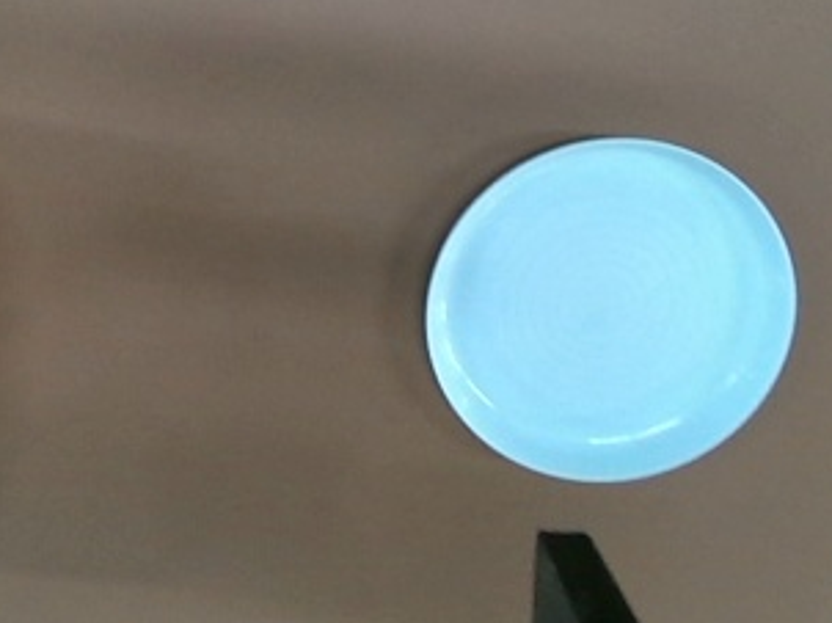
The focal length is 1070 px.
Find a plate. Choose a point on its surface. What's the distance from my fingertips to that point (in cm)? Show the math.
Where the fingertips would meet: pixel (231, 555), depth ≈ 16.4 cm
Plate: pixel (612, 307), depth ≈ 54.7 cm
Forward = object depth − fingertip depth = 54.7 − 16.4 = 38.3 cm
Right of the fingertips ≈ 17.1 cm
Down from the fingertips ≈ 1.2 cm
Straight-line distance = √(forward² + right² + down²) = √(38.3² + 17.1² + 1.2²) = 42.0 cm
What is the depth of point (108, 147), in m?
0.540
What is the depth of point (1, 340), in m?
0.567
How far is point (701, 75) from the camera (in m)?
0.522
